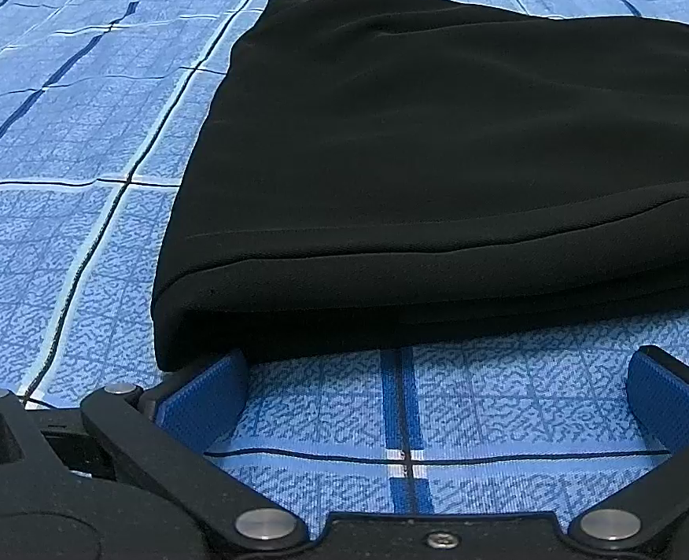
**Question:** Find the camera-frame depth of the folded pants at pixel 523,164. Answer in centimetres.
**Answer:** around 19.2 centimetres

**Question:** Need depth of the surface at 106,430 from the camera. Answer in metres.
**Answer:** around 0.083 metres

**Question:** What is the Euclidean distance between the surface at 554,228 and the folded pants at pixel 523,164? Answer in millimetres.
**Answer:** around 53 millimetres

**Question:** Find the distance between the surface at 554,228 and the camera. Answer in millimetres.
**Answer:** around 146 millimetres

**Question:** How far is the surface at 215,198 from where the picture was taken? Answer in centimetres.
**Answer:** around 18.0 centimetres

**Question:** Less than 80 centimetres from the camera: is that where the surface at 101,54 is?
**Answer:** yes

